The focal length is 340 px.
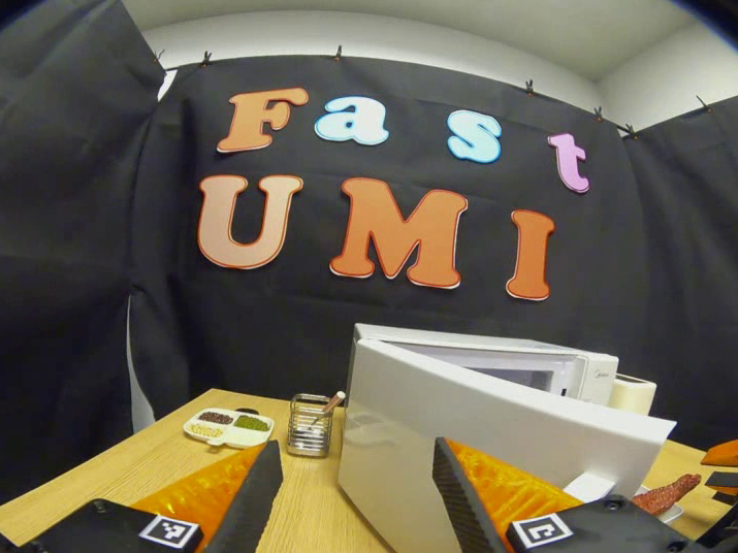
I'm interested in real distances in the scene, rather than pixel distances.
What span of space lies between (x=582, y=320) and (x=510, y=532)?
1.149 m

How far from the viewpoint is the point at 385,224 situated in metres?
0.929

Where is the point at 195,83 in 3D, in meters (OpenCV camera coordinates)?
(-0.651, -0.881, 0.945)

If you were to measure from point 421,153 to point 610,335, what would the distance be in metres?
0.988

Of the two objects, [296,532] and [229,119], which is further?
[229,119]

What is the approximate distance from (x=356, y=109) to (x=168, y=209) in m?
0.714

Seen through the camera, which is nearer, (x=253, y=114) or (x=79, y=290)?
(x=79, y=290)

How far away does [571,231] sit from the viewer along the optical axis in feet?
3.295

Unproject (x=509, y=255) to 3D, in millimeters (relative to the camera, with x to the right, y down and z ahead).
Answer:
(440, -82, 969)

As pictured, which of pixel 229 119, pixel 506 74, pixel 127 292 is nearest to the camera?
pixel 127 292

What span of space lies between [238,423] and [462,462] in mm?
560

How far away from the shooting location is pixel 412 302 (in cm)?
92.5

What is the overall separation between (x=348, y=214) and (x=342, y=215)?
0.018 meters

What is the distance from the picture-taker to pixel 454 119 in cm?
100.4

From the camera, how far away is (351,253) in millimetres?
912

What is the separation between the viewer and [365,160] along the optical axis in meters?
0.954

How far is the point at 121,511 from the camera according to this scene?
5.2 centimetres

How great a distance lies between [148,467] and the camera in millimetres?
310

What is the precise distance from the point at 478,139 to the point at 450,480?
115.0 cm

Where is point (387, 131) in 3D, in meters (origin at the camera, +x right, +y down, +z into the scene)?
(0.065, -0.537, 0.980)

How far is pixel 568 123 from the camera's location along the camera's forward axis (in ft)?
3.560

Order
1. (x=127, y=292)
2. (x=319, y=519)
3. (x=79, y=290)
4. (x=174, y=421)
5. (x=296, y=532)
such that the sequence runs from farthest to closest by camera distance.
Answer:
(x=127, y=292), (x=79, y=290), (x=174, y=421), (x=319, y=519), (x=296, y=532)
